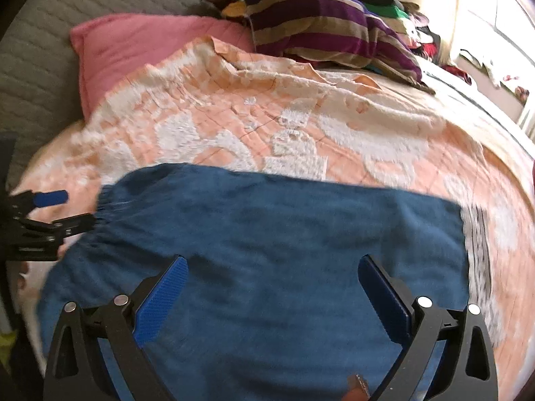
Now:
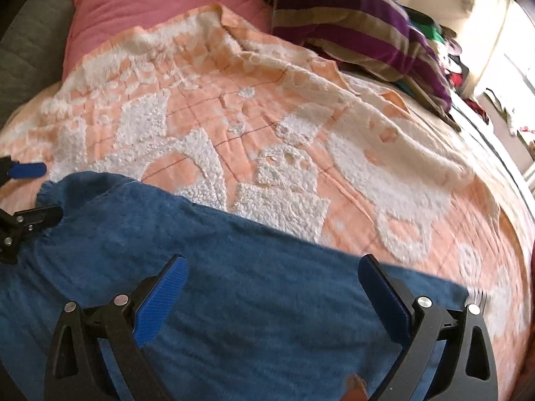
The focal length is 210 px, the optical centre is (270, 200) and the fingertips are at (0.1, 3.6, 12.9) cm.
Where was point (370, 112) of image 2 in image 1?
[345, 94]
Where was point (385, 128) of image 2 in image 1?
[358, 103]
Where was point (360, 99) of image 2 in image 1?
[336, 87]
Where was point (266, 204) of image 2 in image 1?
[284, 166]
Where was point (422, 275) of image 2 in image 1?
[410, 193]
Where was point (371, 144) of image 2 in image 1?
[350, 117]
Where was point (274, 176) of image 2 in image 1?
[285, 149]
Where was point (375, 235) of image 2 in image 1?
[365, 173]
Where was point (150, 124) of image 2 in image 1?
[184, 134]
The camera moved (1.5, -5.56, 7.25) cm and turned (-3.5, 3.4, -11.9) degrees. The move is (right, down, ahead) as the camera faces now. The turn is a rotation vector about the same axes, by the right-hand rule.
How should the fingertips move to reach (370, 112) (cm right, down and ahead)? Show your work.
In image 1: (345, 94)
Lens distortion: too large to triangulate
Depth by eye: about 23.0 cm
Right of the camera: about 13.0 cm
Down from the camera: about -11.3 cm
From the fingertips = (right, down, depth) - fingertips = (13.0, -11.3, 23.0) - (0.1, 3.6, 12.9) = (12.9, -14.9, 10.1) cm
Would the fingertips close on that exact spot? no
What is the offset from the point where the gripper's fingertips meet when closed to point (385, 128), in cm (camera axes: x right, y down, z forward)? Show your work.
In image 1: (358, 103)
Lens distortion: too large to triangulate
Depth by eye: about 22.6 cm
Right of the camera: about 14.7 cm
Down from the camera: about -9.1 cm
From the fingertips = (right, down, depth) - fingertips = (14.7, -9.1, 22.6) - (0.1, 3.6, 12.9) = (14.6, -12.7, 9.7) cm
Would the fingertips close on that exact spot? no
